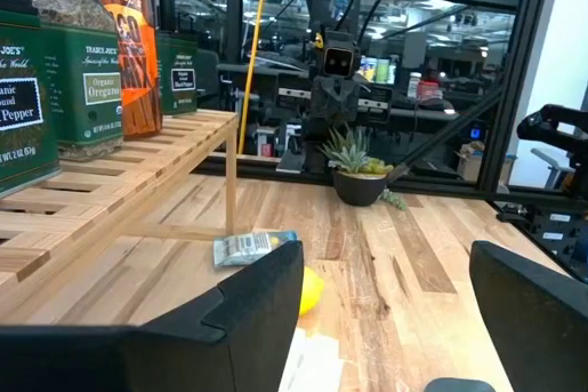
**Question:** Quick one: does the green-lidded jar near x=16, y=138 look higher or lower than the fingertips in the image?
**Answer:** higher

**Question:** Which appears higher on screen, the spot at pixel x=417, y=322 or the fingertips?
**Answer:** the fingertips

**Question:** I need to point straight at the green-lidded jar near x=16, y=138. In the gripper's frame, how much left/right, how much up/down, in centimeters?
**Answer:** left: 16.2, up: 2.2

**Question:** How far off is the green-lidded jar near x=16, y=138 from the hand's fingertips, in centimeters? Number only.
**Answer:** 17.7

